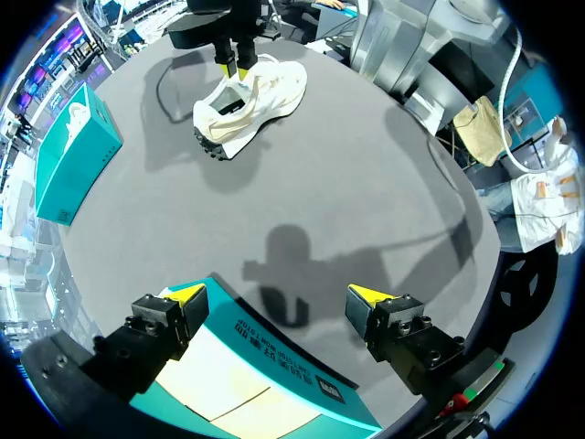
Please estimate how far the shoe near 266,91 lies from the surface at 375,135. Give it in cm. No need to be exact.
25 centimeters
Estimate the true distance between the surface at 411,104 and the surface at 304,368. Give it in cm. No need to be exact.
107 centimeters
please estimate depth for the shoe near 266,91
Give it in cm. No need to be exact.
28 centimeters
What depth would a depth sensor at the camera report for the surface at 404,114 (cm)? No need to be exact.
39 centimeters
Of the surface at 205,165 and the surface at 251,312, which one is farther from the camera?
the surface at 205,165
